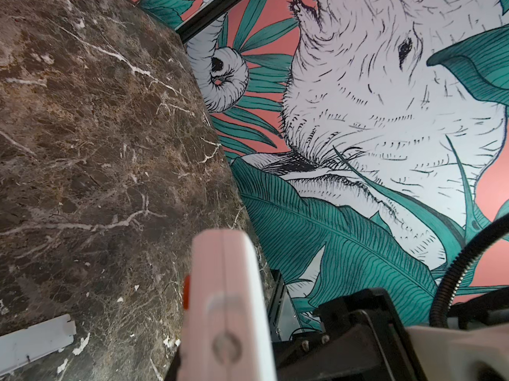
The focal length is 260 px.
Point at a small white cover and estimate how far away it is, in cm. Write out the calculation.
Location: (32, 345)
Edges: (27, 328), (38, 359)
Span in the image = √((38 − 27)² + (359 − 328)²) = 33 px
True span ≈ 2.5 cm
Depth = focal length × true span / span in the image = 260 × 2.5 / 33 = 19.7 cm
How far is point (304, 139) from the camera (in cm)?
71.2
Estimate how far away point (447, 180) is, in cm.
61.4
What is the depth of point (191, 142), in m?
0.566
